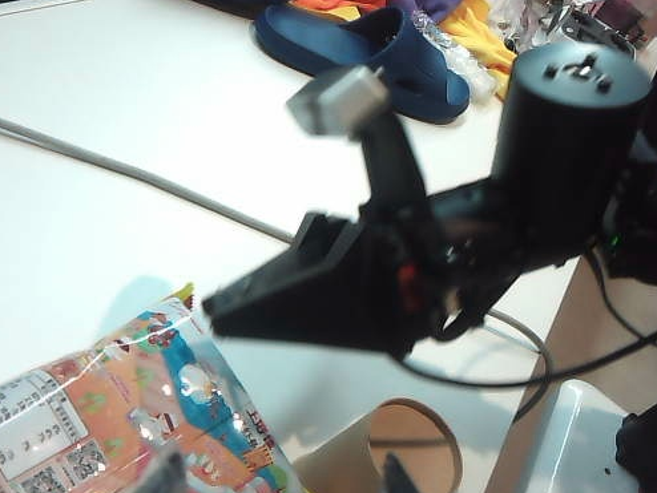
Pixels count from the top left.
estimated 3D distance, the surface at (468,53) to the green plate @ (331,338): Can't see any green plate
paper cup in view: Yes
